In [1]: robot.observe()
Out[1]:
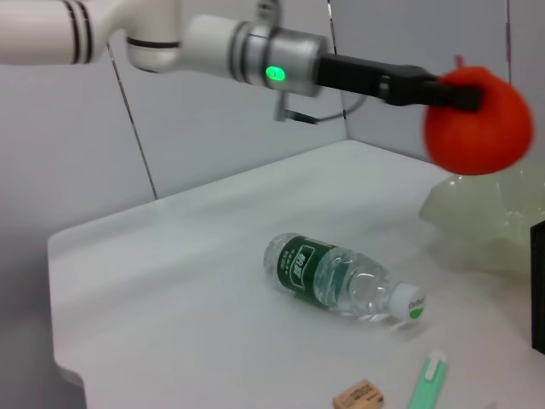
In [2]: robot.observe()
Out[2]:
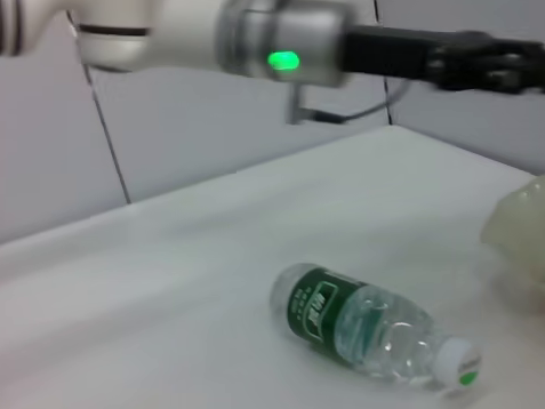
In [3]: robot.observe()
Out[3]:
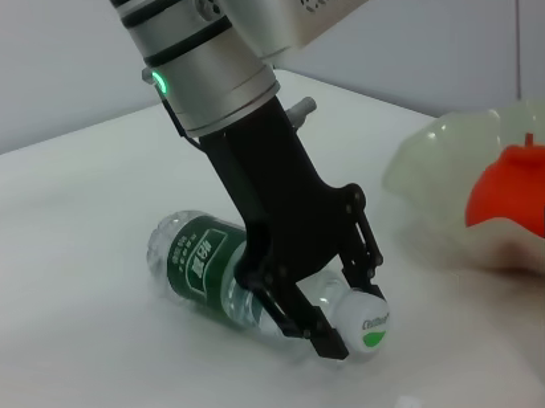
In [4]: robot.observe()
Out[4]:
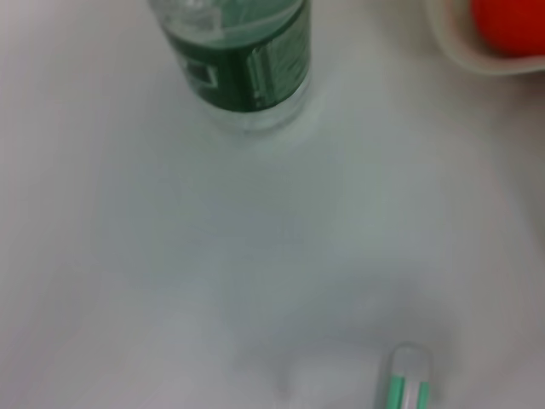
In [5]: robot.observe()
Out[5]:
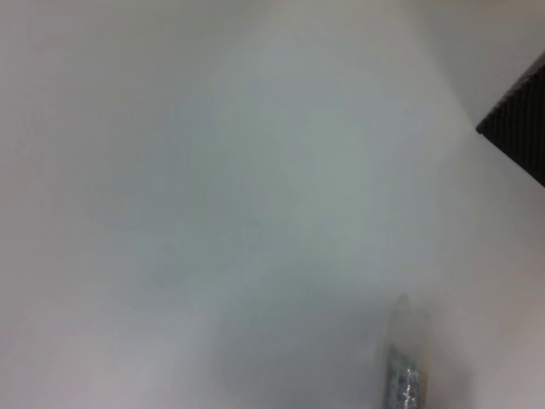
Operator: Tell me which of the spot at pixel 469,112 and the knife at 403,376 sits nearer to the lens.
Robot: The nearer one is the knife at 403,376.
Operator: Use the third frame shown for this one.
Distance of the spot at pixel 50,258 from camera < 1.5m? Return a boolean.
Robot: true
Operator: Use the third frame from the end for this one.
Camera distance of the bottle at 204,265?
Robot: It's roughly 0.50m from the lens.
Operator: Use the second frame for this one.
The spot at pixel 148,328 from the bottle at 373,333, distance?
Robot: Somewhere around 0.24m.
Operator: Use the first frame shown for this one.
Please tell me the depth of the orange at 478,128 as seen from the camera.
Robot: Close to 0.43m.
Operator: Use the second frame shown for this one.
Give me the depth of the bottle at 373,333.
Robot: Approximately 0.48m.
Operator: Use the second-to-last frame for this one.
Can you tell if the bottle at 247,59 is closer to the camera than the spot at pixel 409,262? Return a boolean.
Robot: true
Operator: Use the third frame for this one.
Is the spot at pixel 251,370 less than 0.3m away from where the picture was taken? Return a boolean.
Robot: false
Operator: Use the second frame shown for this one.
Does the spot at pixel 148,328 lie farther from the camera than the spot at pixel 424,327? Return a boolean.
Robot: true
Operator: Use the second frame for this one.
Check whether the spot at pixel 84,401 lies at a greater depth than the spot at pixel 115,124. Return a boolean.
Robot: false
